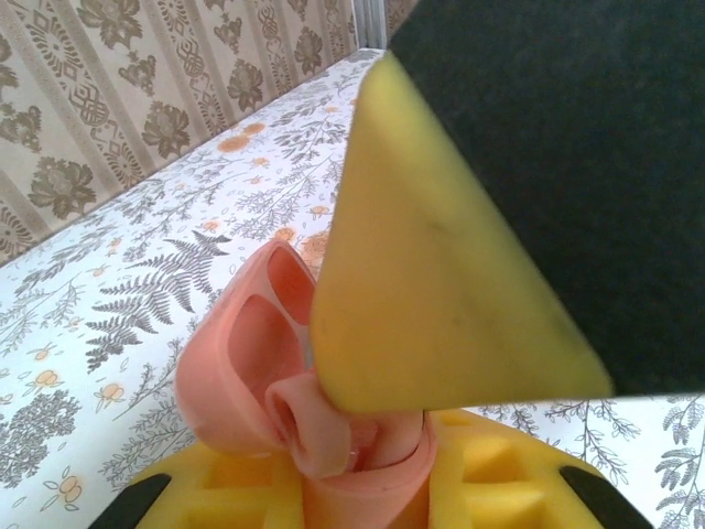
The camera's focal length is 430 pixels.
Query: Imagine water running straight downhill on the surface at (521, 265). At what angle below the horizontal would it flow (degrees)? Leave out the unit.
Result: 44
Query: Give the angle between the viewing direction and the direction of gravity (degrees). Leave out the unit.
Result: 47
